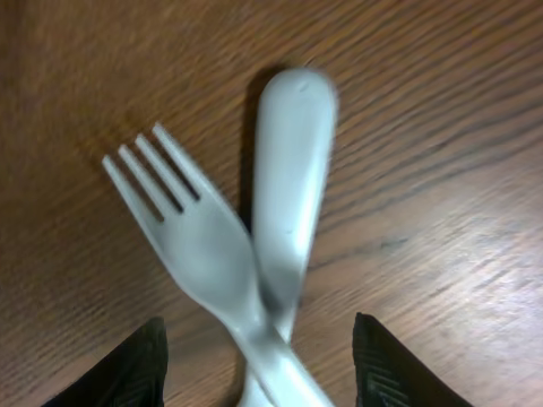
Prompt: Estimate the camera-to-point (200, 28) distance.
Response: 106 mm.

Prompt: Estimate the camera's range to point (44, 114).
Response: 106 mm.

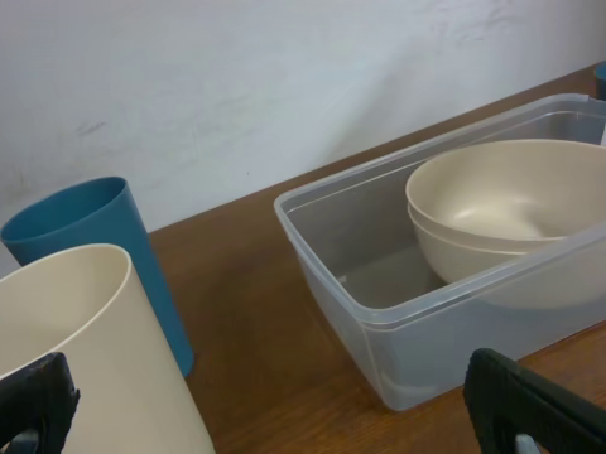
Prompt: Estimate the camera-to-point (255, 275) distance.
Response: 455 mm.

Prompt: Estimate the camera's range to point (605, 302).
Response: 294 mm.

